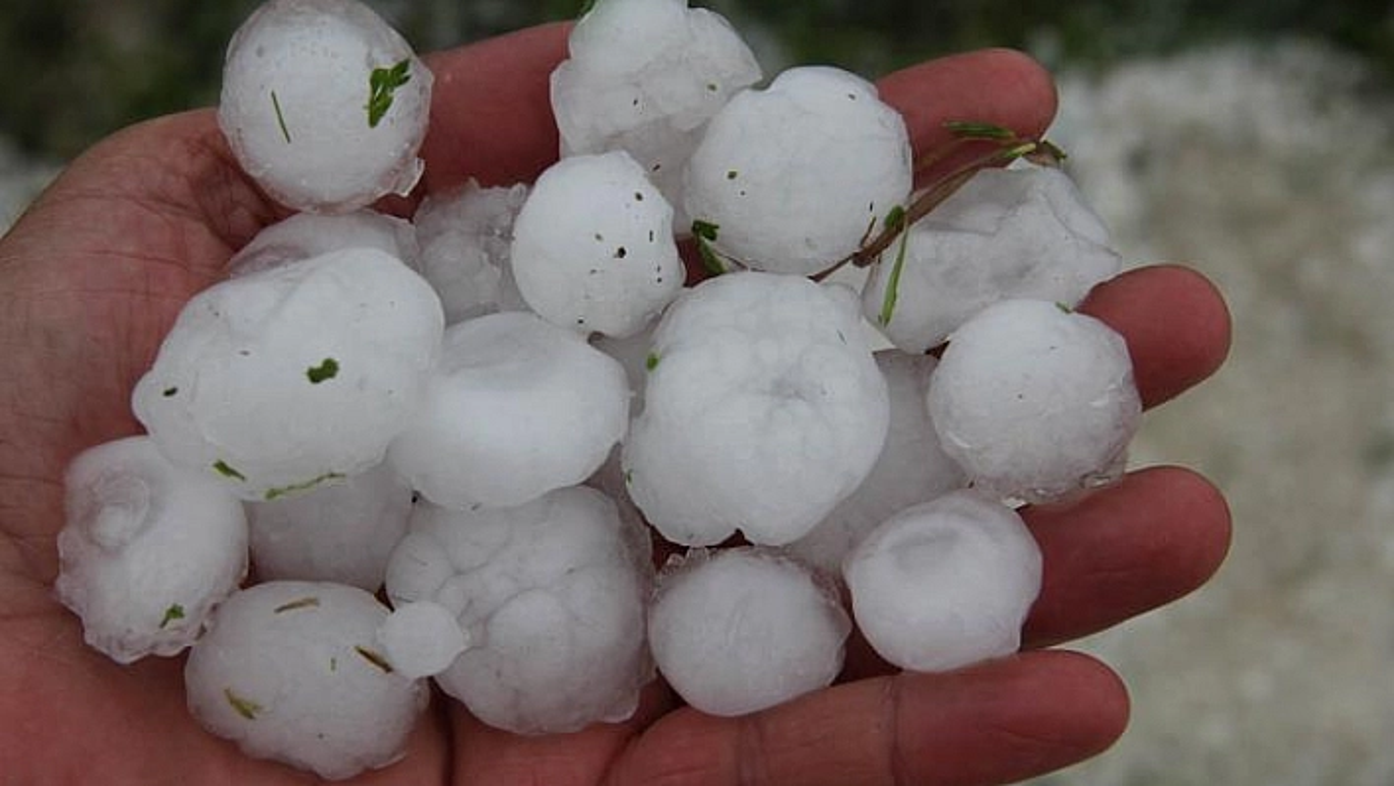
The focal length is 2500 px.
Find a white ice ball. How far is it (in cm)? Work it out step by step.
Location: (294, 371)
Edges: (152, 434), (440, 304)
Size in pixels = sqrt((440 - 152)^2 + (434 - 304)^2) = 316 px
Actual size: about 3.7 cm
Depth = focal length * actual size / size in pixels = 2500 * 3.7 / 316 = 29.3 cm
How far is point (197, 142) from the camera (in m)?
0.347
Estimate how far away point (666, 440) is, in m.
0.305
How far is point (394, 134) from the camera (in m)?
0.324
